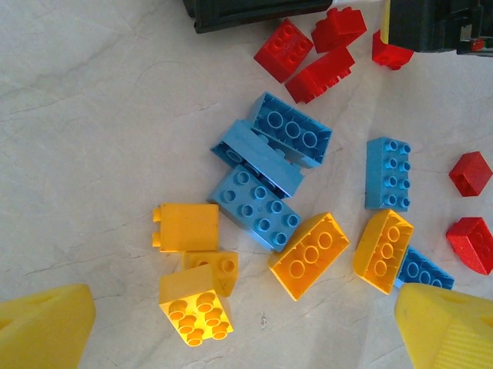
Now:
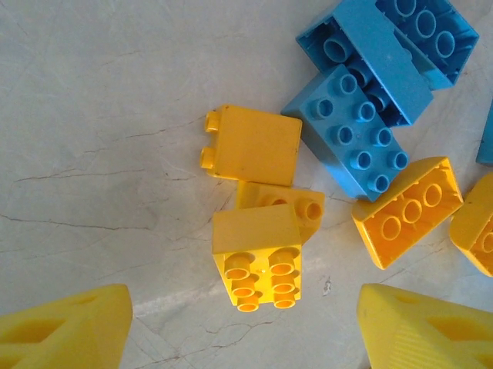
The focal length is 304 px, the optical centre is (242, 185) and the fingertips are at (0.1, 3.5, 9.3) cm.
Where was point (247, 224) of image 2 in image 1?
[181, 281]
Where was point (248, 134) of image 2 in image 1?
[181, 220]
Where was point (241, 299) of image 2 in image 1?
[188, 336]
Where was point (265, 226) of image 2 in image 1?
[193, 281]
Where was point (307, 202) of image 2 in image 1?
[223, 260]
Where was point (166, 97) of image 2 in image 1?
[125, 202]
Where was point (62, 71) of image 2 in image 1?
[54, 197]
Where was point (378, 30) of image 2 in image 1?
[255, 144]
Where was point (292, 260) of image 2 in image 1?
[211, 301]
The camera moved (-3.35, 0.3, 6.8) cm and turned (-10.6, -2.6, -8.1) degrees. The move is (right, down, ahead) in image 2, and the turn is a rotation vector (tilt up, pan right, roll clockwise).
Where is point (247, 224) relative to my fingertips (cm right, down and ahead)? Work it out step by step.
In image 1: (181, 281)
Lens distortion: small
Corrected for the turn = (181, 281) rotated by (10.6, 2.6, 8.1) degrees = (189, 214)
Parallax in x = 189 - 247 = -58 px
Pixels from centre = 189 - 242 = -53 px
Depth = (focal length × move right - pixels from centre × move ahead) / parallax = (304 × (-3.35) - (-53) × 6.8) / (-58) = (-1018.4 - (-360.4)) / (-58) = -658 / (-58) = 11.3 cm
Right of the camera = (x - centre x) × depth / focal length = (247 - 242) × 11.3 / 304 = 0.2 cm
Down from the camera = (y - centre y) × depth / focal length = (224 - 185) × 11.3 / 304 = 1.4 cm
From the fingertips = (right, down, depth) - fingertips = (0.2, 1.4, 11.3) - (0.1, 3.5, 9.3) = (0.1, -2.1, 2.0) cm
Between the fingers? no
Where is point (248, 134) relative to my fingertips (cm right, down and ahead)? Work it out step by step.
In image 1: (181, 220)
Lens distortion: small
Corrected for the turn = (181, 220) rotated by (10.6, 2.6, 8.1) degrees = (195, 156)
Parallax in x = 195 - 248 = -53 px
Pixels from centre = 195 - 242 = -47 px
Depth = (focal length × move right - pixels from centre × move ahead) / parallax = (304 × (-3.35) - (-47) × 6.8) / (-53) = (-1018.4 - (-319.6)) / (-53) = -698.8 / (-53) = 13.2 cm
Right of the camera = (x - centre x) × depth / focal length = (248 - 242) × 13.2 / 304 = 0.3 cm
Down from the camera = (y - centre y) × depth / focal length = (134 - 185) × 13.2 / 304 = -2.2 cm
From the fingertips = (right, down, depth) - fingertips = (0.3, -2.2, 13.2) - (0.1, 3.5, 9.3) = (0.2, -5.7, 3.9) cm
Between the fingers? no
